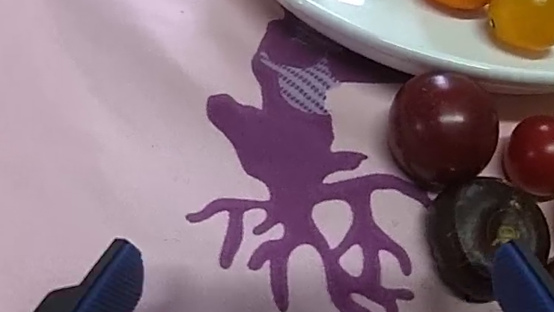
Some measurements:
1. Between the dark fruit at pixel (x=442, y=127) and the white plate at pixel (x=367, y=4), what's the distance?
about 9.7 centimetres
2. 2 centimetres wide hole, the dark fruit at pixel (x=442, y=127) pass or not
no
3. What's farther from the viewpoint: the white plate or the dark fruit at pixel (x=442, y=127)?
the white plate
